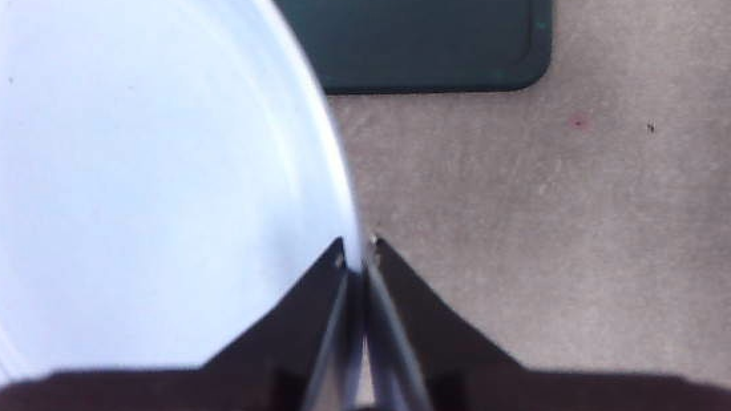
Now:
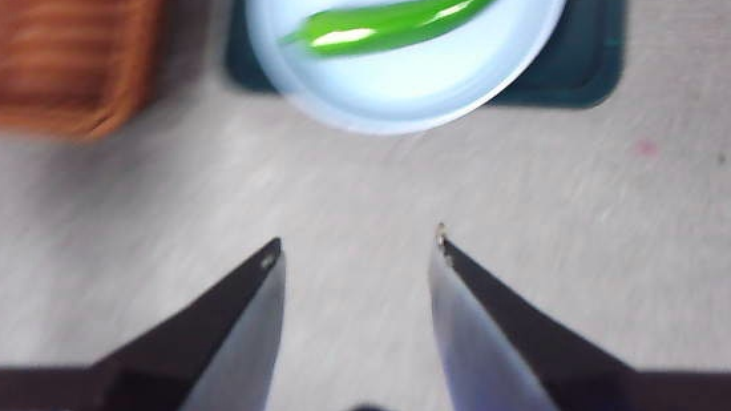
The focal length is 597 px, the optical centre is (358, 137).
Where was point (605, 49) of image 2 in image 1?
[536, 33]
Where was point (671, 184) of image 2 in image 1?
[605, 154]
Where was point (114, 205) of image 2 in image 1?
hidden
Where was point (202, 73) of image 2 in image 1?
hidden
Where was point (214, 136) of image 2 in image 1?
hidden
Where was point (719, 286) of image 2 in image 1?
[659, 251]
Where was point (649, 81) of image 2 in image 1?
[578, 61]
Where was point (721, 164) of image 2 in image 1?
[651, 132]
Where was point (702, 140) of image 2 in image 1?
[632, 112]
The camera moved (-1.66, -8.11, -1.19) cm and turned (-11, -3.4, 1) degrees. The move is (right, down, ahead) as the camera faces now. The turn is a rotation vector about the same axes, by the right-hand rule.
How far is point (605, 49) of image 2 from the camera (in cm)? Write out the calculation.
Same point in image 1: (536, 33)
Lens distortion: small
Without the rotation = (536, 33) rotated by (11, 3.4, -1) degrees = (584, -98)
Disparity in y = -98 - 49 = -147 px
Pixels from centre = -98 - 137 = -235 px
Depth = (focal length * move down - pixels from centre * move ahead) / disparity = (597 * (-8.11) - (-235) * (-1.19)) / (-147) = (-4841.67 - 279.65) / (-147) = -5121.32 / (-147) = 34.8 cm
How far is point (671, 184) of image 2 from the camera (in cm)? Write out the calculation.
Same point in image 1: (605, 154)
Lens distortion: small
Without the rotation = (605, 154) rotated by (11, 3.4, -1) degrees = (651, 33)
Disparity in y = 33 - 184 = -151 px
Pixels from centre = 33 - 137 = -104 px
Depth = (focal length * move down - pixels from centre * move ahead) / disparity = (597 * (-8.11) - (-104) * (-1.19)) / (-151) = (-4841.67 - 123.76) / (-151) = -4965.43 / (-151) = 32.9 cm
